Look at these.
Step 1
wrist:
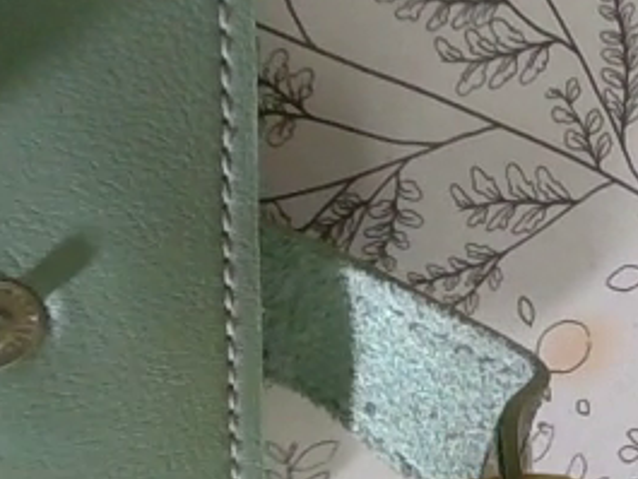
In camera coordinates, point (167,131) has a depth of 96 mm.
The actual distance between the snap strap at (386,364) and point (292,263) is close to 17 mm.
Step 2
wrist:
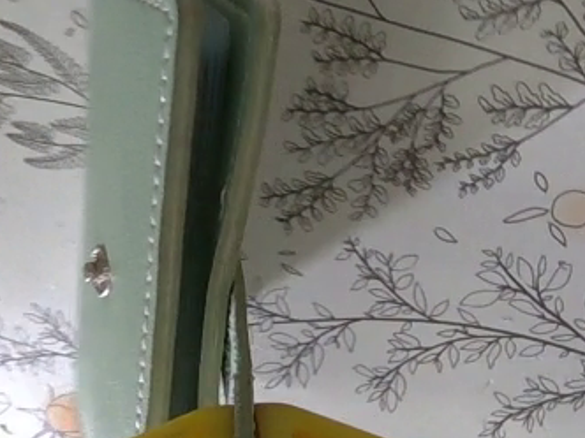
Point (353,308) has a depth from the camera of 172 mm.
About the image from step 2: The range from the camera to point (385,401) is 181 mm.
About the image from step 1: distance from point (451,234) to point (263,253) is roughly 27 mm
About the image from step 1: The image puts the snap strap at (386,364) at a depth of 106 mm.
